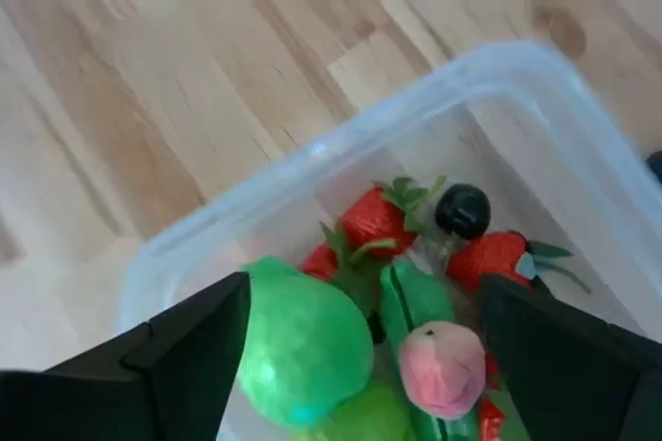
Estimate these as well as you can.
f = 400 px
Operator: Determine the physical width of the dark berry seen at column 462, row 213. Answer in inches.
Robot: roughly 0.9 inches
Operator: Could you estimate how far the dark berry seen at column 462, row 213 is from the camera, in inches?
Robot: roughly 6.7 inches
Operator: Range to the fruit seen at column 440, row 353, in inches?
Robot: roughly 5.4 inches
